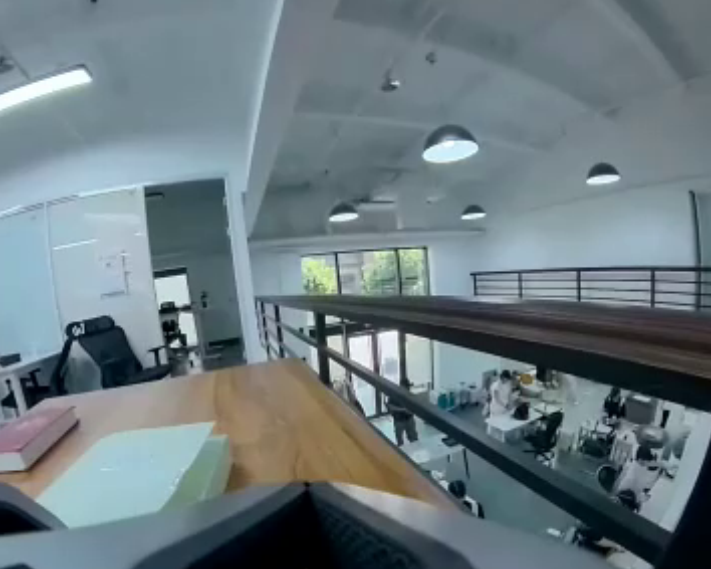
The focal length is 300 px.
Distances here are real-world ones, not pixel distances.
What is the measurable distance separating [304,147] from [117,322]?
3.642 metres

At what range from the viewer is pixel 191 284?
513.9 cm

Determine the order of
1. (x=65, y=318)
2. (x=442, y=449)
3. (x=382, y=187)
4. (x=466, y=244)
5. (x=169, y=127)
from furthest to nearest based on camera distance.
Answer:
(x=466, y=244), (x=382, y=187), (x=442, y=449), (x=169, y=127), (x=65, y=318)

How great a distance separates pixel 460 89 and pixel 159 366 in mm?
4827

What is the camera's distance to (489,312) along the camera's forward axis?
16.39 inches

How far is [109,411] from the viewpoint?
0.641 m

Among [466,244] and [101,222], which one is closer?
[101,222]

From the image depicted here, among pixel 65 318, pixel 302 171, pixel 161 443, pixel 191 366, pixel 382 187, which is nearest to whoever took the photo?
pixel 161 443

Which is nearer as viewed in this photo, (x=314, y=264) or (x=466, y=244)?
(x=314, y=264)

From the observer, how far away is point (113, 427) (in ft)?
1.795

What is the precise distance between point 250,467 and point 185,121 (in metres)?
3.609

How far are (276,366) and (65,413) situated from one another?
67.6 centimetres

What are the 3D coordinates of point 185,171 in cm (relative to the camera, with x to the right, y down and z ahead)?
(-172.8, -124.0, 283.5)

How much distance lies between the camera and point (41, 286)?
2156 mm

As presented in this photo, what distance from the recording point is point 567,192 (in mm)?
5223

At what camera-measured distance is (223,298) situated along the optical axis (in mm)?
5374

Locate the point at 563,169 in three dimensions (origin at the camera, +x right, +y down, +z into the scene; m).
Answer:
(3.892, -2.215, 5.182)

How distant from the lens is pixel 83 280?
2374 mm

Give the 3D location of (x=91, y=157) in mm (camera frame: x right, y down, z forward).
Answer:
(-2710, -1477, 2438)

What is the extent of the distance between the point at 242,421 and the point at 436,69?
413.3 centimetres

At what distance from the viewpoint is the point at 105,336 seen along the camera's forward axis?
2.259 metres

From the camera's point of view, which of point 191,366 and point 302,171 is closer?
point 191,366

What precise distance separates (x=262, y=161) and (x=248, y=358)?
6.626 feet
